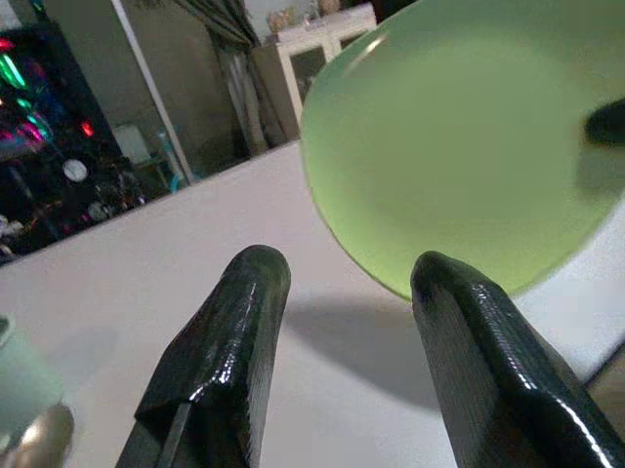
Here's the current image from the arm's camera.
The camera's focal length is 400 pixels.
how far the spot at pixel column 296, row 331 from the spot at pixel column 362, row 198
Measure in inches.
5.2 inches

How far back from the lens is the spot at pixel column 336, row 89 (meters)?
0.276 meters

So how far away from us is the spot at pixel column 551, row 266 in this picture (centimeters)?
18.5 centimeters

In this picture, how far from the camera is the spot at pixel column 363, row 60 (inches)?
10.9 inches

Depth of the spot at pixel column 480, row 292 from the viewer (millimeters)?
72 millimeters

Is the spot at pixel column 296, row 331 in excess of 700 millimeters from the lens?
no

